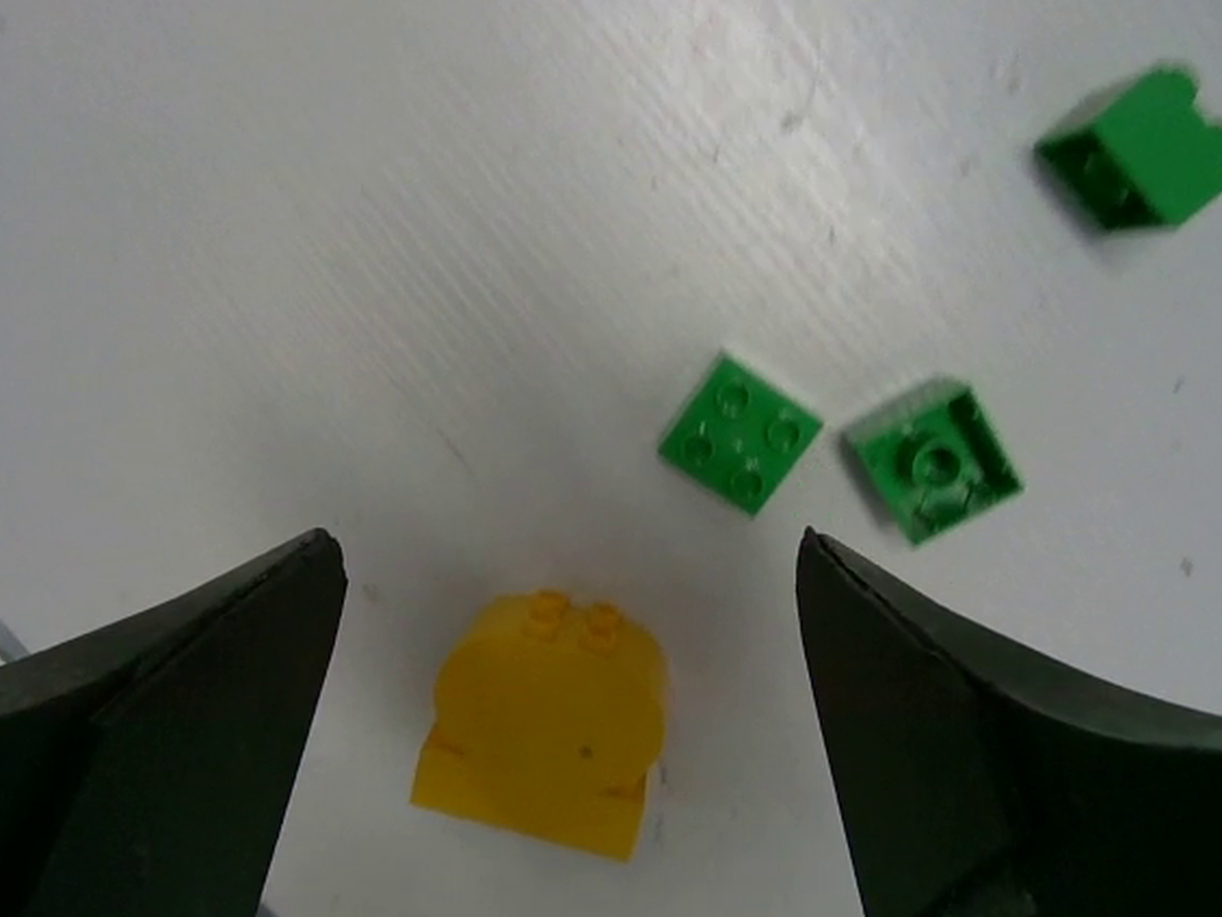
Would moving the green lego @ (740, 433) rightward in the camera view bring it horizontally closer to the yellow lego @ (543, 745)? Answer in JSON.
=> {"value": "no"}
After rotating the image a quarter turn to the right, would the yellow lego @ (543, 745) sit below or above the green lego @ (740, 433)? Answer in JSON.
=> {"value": "above"}
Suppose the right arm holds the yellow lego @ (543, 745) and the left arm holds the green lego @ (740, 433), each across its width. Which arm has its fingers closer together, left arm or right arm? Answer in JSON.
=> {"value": "left arm"}
